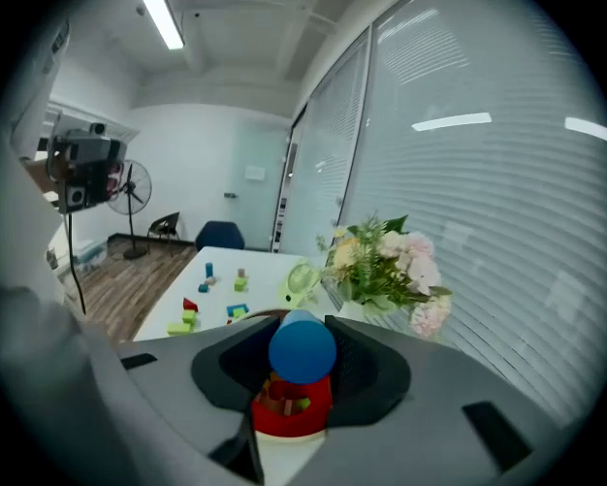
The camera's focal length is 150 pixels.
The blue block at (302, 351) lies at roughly 0.075m from the camera.
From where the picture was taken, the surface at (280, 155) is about 2.130m away.
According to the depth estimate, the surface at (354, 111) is 0.530m from the camera.
